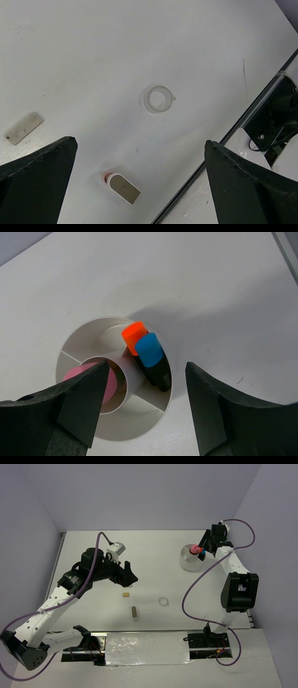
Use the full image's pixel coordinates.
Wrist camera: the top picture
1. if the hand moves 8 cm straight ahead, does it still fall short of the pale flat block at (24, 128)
Yes
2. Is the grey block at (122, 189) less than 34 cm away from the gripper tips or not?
Yes
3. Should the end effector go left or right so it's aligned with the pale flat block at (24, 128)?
left
